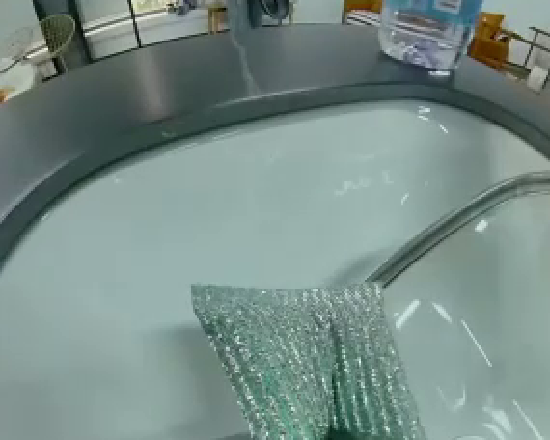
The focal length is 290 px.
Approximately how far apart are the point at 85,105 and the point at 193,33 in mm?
3630

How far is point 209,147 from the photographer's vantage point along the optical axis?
0.151 m

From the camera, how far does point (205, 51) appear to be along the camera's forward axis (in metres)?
0.219

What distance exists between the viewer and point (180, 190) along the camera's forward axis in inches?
5.73

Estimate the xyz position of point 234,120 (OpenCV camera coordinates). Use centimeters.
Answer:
(-2.1, -5.1, 15.1)

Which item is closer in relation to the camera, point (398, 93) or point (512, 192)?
point (512, 192)

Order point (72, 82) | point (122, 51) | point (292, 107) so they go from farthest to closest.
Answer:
point (122, 51) > point (72, 82) > point (292, 107)

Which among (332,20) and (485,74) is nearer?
(485,74)

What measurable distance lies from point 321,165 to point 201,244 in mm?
78

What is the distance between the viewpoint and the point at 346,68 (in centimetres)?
18.7

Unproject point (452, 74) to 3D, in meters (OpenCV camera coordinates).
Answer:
(0.134, -0.122, 0.203)

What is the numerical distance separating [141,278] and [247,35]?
229 millimetres

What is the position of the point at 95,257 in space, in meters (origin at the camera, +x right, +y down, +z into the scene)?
(-0.086, 0.015, 0.129)

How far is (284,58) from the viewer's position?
7.83 inches

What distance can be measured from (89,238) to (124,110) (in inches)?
2.79

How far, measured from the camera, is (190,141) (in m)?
0.149

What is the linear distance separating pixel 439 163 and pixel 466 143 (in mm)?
28

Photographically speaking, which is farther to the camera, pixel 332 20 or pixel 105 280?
pixel 332 20

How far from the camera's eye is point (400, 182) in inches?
6.68

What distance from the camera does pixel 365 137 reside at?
0.569 ft

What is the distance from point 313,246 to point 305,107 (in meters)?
0.078

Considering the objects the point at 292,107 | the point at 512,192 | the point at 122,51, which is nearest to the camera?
the point at 512,192

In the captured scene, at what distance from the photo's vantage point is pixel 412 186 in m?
0.170
